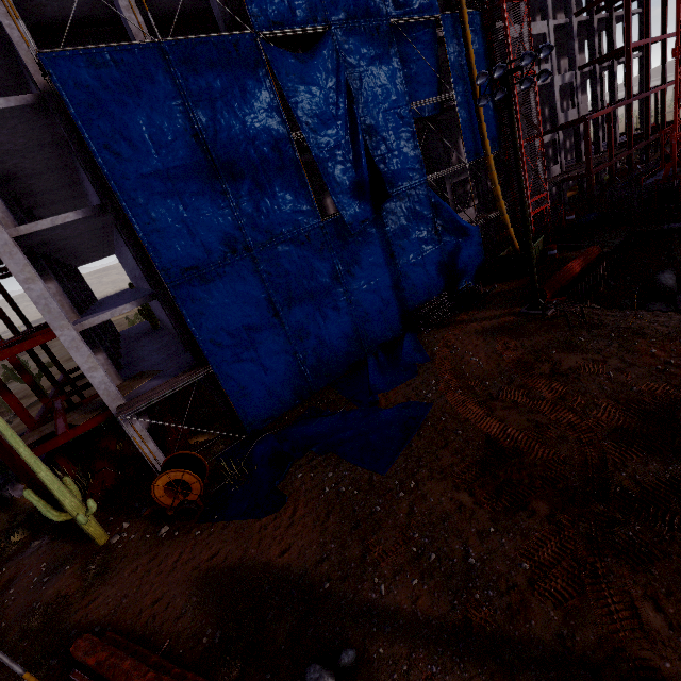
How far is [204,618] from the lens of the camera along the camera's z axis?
9.29m

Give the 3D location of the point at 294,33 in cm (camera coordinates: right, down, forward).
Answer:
(-208, -1378, 1528)

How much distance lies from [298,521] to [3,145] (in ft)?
64.7

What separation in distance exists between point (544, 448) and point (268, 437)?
10.8 metres

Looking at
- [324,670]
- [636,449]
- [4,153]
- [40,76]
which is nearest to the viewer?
[324,670]

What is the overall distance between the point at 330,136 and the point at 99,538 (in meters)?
20.0

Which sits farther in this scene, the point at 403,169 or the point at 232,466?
the point at 403,169

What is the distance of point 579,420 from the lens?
1098cm

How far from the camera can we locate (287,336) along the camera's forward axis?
17125mm

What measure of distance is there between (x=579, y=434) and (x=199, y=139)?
57.1 ft

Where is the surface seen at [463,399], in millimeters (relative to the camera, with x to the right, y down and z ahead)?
(4983, 2394, 13805)

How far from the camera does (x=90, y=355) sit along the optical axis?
562 inches

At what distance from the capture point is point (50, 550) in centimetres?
1412

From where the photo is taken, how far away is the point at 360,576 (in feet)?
29.2

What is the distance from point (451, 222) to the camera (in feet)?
71.8

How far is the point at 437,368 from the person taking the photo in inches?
650

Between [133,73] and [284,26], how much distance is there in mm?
7038

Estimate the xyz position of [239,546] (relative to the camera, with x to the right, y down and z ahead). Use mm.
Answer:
(-3267, 6689, 11062)

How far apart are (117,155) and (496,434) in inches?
660

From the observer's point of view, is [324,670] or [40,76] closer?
[324,670]

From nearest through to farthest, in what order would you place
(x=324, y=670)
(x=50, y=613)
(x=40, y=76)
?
(x=324, y=670) < (x=50, y=613) < (x=40, y=76)

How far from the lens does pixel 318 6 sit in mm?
15641

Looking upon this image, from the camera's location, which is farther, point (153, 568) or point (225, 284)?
point (225, 284)
